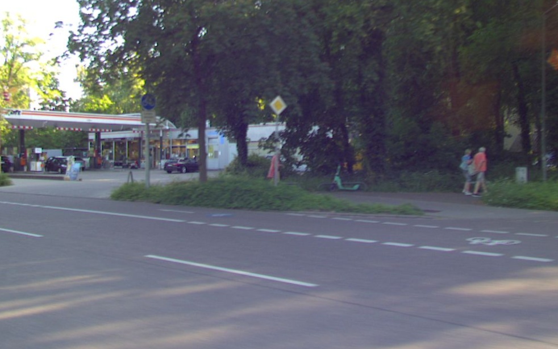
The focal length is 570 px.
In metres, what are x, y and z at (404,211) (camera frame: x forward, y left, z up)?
(14.61, -3.13, -0.89)

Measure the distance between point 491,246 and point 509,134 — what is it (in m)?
25.4

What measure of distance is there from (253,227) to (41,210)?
6.90 metres

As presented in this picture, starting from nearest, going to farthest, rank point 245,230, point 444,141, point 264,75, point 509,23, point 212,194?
point 245,230 → point 212,194 → point 264,75 → point 444,141 → point 509,23

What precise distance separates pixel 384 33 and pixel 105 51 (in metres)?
11.0

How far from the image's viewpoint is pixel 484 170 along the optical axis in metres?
20.9

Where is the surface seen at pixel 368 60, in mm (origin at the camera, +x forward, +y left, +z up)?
(22914, -3564, 4453)

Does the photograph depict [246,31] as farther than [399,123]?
No

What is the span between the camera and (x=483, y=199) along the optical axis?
1909 cm

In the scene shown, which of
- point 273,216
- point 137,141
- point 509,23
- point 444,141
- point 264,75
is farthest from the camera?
point 137,141

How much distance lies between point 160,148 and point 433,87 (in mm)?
42093

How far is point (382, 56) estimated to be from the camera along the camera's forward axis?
23.0m

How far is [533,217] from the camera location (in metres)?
15.0

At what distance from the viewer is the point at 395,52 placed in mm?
25743

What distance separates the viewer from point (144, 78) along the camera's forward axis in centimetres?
1843

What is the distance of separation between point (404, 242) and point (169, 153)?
52.3 metres

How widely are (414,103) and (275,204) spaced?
18.4 metres

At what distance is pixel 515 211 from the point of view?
16.1 meters

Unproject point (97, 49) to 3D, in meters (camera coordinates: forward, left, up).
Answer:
(15.52, 5.13, 3.42)

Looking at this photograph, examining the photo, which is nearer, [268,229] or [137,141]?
[268,229]

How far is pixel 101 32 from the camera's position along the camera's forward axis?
14.9 m

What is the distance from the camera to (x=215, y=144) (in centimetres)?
5542

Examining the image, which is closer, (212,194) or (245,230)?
(245,230)
